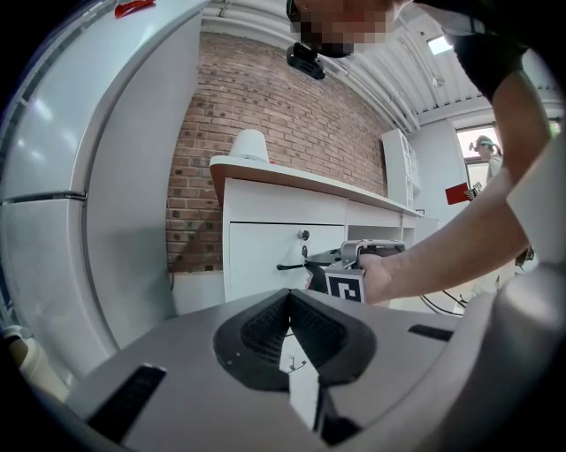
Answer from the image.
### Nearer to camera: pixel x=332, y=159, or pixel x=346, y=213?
pixel x=346, y=213

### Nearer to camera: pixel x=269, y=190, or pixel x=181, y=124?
pixel x=269, y=190

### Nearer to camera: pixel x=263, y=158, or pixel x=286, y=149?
pixel x=263, y=158

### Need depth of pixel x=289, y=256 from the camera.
~28.0 cm

